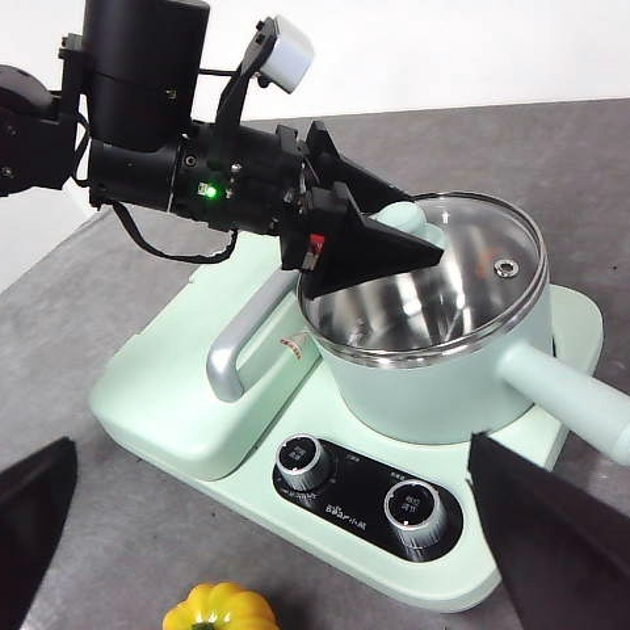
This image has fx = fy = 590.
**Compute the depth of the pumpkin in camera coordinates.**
369mm.

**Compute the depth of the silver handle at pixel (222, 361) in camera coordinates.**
426mm.

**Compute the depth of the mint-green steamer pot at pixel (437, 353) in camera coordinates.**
333mm.

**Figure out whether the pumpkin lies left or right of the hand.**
Left.

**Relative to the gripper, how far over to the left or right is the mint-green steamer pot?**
Right by 93mm.

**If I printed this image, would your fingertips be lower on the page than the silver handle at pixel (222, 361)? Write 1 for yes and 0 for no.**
1.

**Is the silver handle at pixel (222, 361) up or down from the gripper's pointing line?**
Down.

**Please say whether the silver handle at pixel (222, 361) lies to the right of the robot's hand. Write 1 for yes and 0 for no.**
0

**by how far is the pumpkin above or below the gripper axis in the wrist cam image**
Down by 232mm.

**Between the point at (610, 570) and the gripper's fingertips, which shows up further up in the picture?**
The gripper's fingertips.

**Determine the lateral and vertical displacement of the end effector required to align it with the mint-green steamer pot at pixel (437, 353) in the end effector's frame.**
Right by 93mm, down by 70mm.

